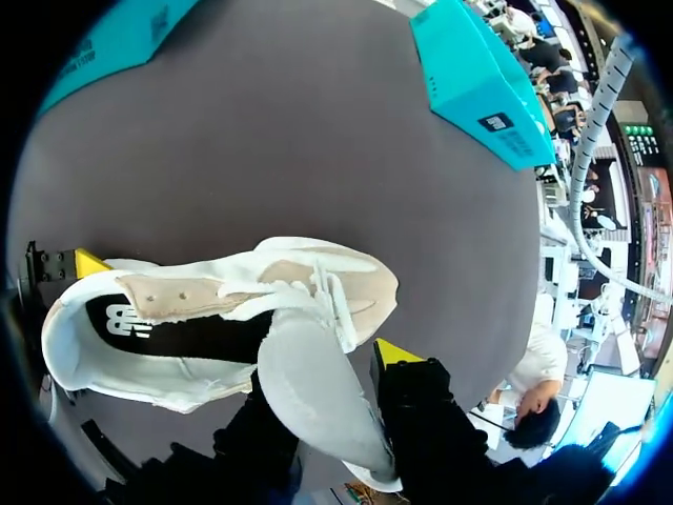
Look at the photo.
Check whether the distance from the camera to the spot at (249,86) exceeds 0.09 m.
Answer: Yes
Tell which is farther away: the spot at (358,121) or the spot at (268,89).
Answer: spot at (358,121)
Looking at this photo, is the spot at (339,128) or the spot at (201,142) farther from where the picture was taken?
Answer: spot at (339,128)
